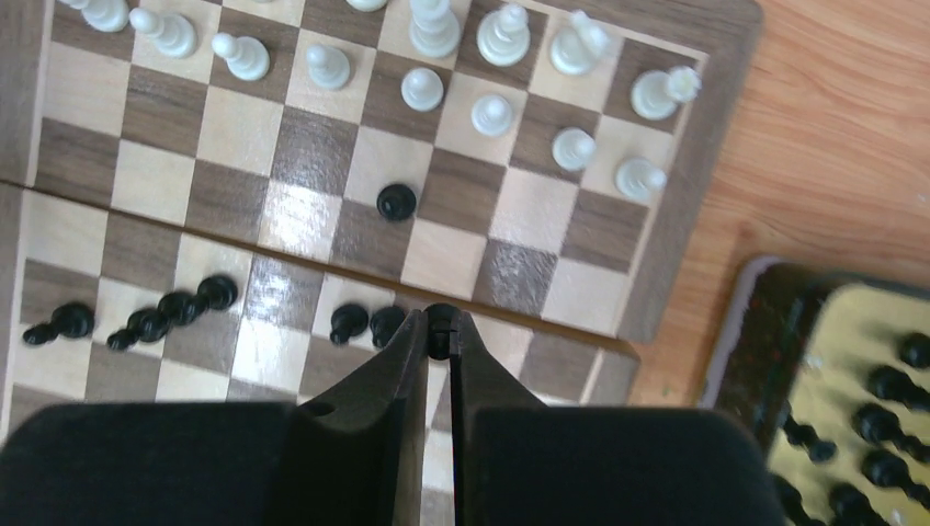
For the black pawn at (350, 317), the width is 1.5 cm.
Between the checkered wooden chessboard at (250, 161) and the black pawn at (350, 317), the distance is 7.5 cm.
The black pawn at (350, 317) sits 19.8 cm from the camera.
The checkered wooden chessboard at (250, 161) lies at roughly 19.0 cm from the camera.
